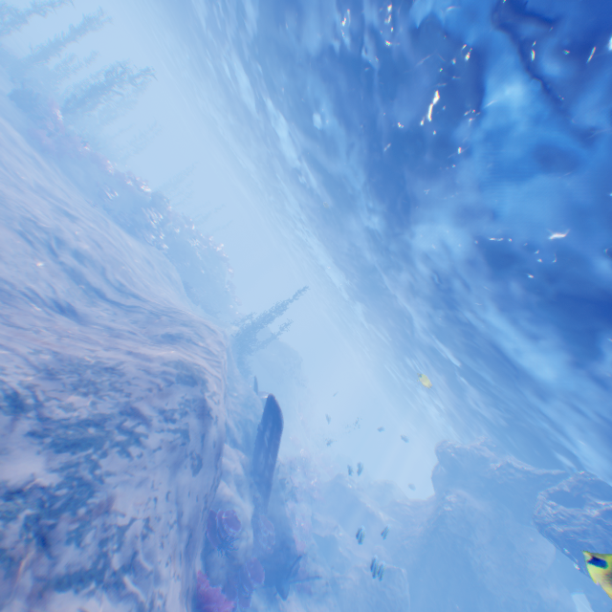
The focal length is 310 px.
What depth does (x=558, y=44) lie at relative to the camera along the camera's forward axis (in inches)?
211

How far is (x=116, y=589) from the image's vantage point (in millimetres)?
4449

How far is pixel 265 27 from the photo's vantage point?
13609mm

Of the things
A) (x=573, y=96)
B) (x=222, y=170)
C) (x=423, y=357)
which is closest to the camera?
(x=573, y=96)

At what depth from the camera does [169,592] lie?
5.56 metres

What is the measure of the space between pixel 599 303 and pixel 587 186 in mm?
3201

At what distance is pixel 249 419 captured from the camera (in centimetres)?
1559

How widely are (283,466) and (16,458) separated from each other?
16.3 metres

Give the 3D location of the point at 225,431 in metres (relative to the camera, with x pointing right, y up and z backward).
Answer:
(-2.20, -3.42, -8.31)

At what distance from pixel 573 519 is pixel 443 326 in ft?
29.7

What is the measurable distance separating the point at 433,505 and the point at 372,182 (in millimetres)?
18823

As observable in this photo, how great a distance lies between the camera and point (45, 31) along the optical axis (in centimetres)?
5769

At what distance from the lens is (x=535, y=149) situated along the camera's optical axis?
6785 millimetres

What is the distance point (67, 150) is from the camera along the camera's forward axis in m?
18.8

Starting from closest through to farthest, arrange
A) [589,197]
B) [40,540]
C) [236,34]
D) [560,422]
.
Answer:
[40,540], [589,197], [560,422], [236,34]

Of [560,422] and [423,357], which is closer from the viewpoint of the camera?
[560,422]

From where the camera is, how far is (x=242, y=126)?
27.7 meters

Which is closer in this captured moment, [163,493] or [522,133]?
[163,493]

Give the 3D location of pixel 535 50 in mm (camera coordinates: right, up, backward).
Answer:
(4280, 4761, -5695)

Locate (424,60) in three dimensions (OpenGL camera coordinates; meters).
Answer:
(3.02, 6.28, -7.83)

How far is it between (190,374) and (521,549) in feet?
63.2

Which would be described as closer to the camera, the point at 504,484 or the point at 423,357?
the point at 504,484

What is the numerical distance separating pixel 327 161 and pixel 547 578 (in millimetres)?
24912
